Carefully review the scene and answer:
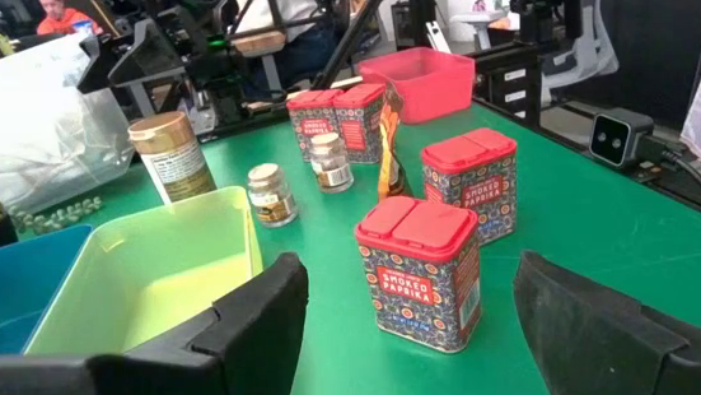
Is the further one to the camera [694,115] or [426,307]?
[694,115]

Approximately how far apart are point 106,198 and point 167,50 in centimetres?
22.7

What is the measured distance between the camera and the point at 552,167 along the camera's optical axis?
419 mm

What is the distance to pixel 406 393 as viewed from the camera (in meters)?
0.236

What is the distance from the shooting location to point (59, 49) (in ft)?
1.787

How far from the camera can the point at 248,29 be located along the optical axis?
2129 mm

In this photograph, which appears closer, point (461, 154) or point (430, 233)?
point (430, 233)

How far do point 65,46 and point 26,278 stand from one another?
33.3cm

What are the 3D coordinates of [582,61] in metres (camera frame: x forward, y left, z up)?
(2.000, -1.160, 0.678)

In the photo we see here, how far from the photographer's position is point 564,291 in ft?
0.260

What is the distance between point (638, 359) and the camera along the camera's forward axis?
0.060 meters

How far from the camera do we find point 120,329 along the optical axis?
12.50 inches

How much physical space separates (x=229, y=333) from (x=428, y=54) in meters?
0.718

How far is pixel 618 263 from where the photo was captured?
11.24 inches

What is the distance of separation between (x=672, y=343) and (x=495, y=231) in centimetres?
28.3

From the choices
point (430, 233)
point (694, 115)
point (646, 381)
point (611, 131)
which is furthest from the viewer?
point (694, 115)

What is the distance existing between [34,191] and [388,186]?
46.3 centimetres

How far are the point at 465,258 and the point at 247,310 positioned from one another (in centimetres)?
17.4

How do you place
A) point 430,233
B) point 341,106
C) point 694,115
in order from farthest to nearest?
point 694,115, point 341,106, point 430,233

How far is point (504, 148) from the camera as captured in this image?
0.993 ft

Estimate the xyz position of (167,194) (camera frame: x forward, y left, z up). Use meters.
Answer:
(0.450, 0.195, 0.003)

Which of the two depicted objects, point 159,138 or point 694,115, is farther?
point 694,115

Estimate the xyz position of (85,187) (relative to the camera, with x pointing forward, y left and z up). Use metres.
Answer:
(0.551, 0.344, 0.012)
